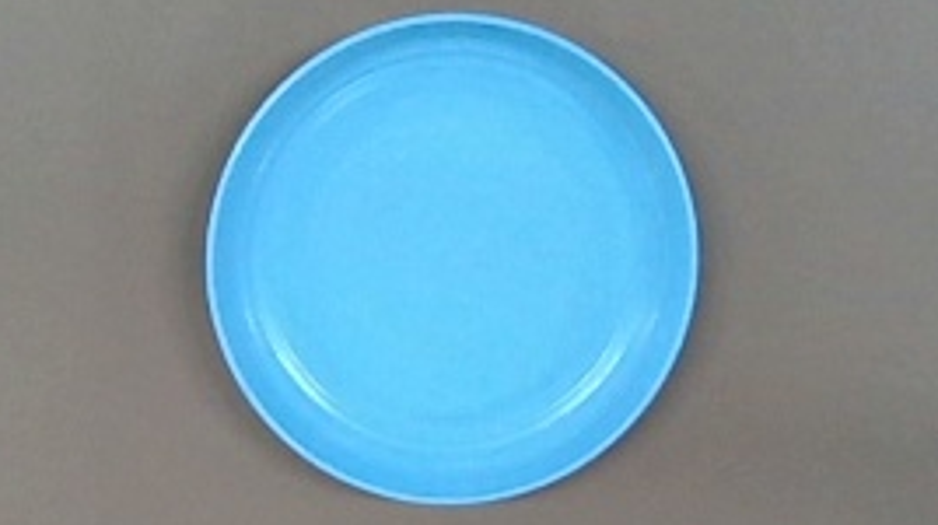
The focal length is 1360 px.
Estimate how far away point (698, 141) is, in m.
0.55
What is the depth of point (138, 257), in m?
0.57
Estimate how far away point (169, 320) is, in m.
0.58
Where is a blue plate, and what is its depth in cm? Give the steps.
Location: (453, 232)
Edges: (208, 259), (698, 259)
Apparent size = 698 − 208 = 490 px
Real size ≈ 19.8 cm
Distance from the camera = focal length × real size / apparent size = 1360 × 19.8 / 490 = 55.0 cm
